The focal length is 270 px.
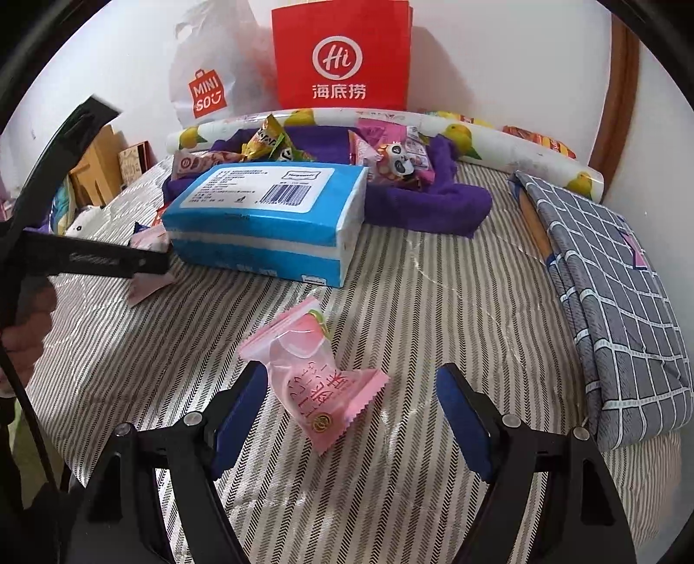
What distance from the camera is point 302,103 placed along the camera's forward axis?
1.254 ft

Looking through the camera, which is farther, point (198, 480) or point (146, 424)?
point (146, 424)

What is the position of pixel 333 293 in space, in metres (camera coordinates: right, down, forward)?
(-0.013, -0.001, 0.189)

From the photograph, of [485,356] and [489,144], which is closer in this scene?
[485,356]

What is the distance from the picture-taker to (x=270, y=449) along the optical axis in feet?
0.394

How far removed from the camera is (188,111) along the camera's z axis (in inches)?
14.75

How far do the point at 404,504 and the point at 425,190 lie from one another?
11.25 inches

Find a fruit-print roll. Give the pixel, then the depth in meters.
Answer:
(499, 139), 0.314 meters

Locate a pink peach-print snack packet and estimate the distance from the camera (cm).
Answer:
(317, 373), 12.5 cm

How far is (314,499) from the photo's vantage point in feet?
0.343

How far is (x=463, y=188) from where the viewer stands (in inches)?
8.13

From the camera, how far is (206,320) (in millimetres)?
171

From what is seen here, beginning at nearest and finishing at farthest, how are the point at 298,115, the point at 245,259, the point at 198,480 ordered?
the point at 198,480, the point at 245,259, the point at 298,115

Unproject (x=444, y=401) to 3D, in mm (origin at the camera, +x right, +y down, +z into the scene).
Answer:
(38, 45, 101)

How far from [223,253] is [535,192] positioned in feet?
1.053

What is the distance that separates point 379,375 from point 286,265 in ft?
0.331

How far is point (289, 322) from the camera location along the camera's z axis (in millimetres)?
140

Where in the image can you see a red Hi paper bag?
(343, 57)

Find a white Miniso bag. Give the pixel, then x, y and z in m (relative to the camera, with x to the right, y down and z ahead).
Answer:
(208, 87), at (-0.273, -0.394, 0.335)

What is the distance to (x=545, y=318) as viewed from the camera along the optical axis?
17.5 cm

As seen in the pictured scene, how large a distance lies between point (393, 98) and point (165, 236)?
0.388 metres
